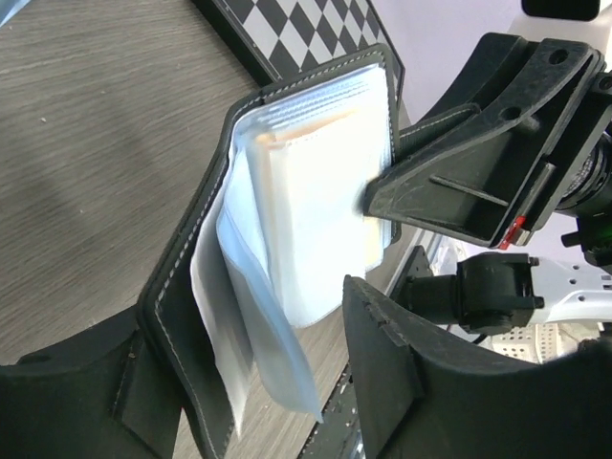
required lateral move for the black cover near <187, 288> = left
